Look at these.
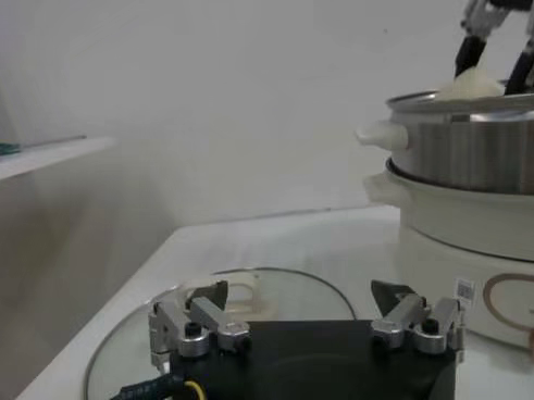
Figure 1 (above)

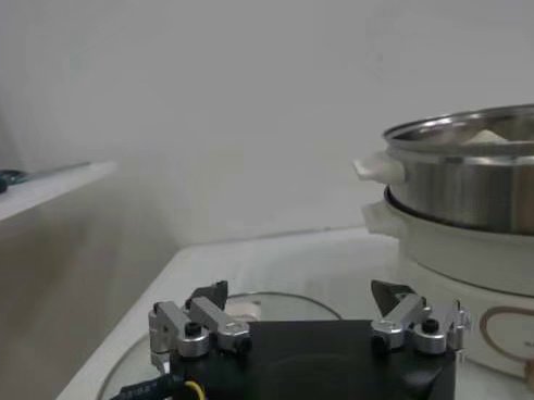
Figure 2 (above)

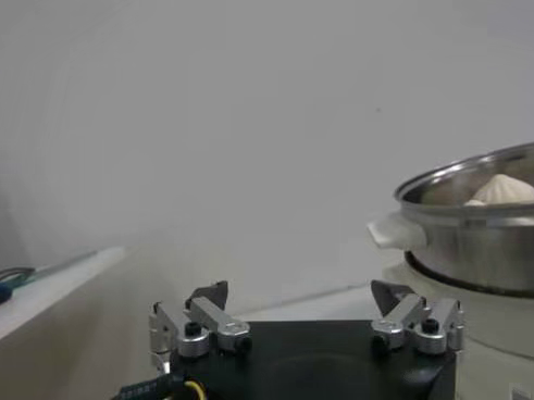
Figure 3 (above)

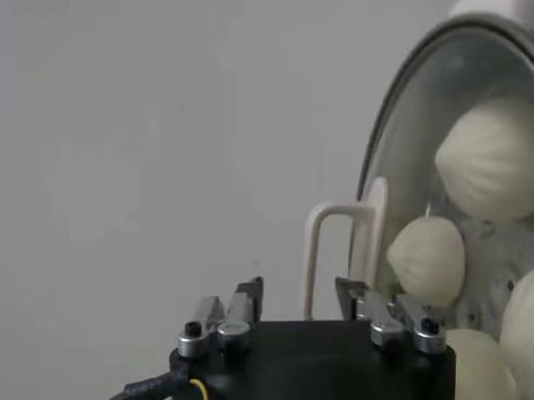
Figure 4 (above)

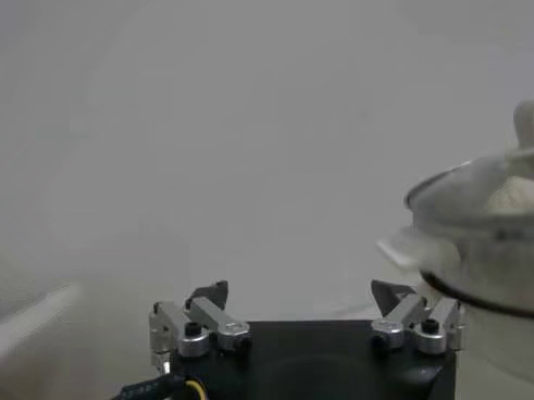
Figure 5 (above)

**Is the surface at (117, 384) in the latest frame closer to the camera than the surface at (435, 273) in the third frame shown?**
No

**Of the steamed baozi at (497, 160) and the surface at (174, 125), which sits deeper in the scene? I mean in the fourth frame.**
The surface at (174, 125)

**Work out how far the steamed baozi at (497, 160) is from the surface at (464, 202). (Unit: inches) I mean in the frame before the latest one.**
About 1.5 inches

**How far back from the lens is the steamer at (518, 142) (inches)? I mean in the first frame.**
About 9.7 inches

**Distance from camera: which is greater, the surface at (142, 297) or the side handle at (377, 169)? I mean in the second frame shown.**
The surface at (142, 297)

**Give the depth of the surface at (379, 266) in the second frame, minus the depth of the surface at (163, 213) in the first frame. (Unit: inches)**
-8.6 inches

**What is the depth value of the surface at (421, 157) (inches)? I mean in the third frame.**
About 25.8 inches

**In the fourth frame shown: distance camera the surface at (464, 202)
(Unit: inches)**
About 9.2 inches

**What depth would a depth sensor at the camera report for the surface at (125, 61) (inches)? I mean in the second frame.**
About 27.3 inches

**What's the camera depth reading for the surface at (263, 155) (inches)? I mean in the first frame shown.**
About 28.2 inches

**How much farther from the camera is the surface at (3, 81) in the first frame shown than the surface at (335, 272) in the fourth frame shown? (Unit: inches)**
7.1 inches

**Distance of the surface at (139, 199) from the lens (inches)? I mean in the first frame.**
About 30.4 inches

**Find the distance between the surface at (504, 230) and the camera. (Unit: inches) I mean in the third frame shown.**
About 9.9 inches

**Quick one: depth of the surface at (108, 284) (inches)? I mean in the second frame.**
About 33.0 inches

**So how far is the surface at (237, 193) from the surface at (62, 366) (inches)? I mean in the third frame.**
About 22.0 inches

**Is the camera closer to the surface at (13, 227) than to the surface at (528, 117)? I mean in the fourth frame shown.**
No

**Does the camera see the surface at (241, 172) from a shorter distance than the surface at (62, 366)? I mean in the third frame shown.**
Yes

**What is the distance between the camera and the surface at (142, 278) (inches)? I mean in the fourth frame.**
About 21.5 inches

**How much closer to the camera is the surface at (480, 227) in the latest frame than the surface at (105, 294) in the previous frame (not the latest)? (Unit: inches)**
12.3 inches

